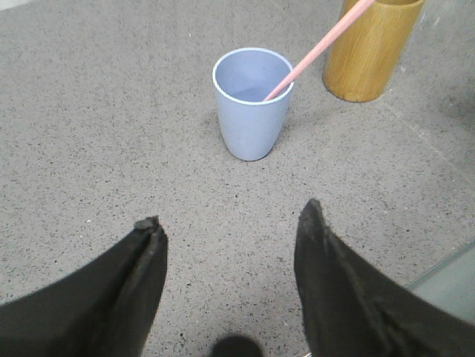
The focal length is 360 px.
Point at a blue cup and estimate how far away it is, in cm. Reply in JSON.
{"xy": [246, 74], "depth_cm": 38.4}
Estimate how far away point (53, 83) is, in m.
0.490
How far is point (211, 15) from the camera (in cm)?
58.8
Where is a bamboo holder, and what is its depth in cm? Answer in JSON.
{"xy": [364, 57], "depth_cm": 41.9}
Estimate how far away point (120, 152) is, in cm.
42.2
